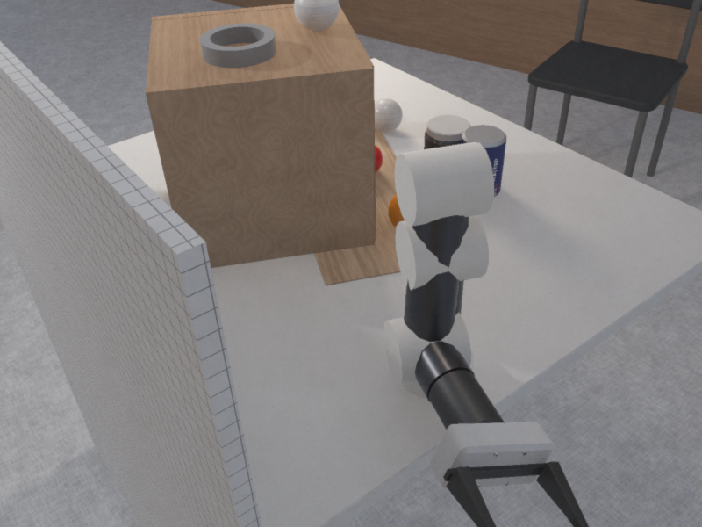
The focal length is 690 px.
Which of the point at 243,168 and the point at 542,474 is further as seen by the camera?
the point at 243,168

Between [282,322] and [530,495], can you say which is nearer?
[282,322]

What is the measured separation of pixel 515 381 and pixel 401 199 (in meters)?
0.299

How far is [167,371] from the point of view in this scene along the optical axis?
23.72 inches

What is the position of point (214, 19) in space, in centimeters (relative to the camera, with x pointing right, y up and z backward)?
(-21.5, 38.4, -109.6)

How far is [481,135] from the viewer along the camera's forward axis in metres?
1.158

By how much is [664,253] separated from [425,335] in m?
0.506

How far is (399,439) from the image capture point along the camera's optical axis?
0.813 m

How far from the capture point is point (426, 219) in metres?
0.706

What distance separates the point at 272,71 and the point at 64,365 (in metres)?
0.934

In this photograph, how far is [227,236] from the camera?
1.044 meters

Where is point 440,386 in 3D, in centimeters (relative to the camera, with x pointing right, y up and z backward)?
(9.6, -13.0, -74.0)

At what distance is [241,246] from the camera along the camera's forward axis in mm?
1060

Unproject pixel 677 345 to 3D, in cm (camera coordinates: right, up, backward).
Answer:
(94.2, -23.6, -200.2)

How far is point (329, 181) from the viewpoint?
40.16 inches

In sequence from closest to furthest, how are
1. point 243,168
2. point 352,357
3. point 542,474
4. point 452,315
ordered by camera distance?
point 542,474, point 452,315, point 352,357, point 243,168

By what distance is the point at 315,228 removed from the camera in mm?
1067

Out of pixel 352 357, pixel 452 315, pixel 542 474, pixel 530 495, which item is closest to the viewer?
pixel 542 474

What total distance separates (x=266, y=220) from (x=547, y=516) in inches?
40.41

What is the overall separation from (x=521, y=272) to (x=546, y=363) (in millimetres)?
186

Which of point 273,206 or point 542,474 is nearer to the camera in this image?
point 542,474

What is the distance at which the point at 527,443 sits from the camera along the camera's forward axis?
0.677 meters

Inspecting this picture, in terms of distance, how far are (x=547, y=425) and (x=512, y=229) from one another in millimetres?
847
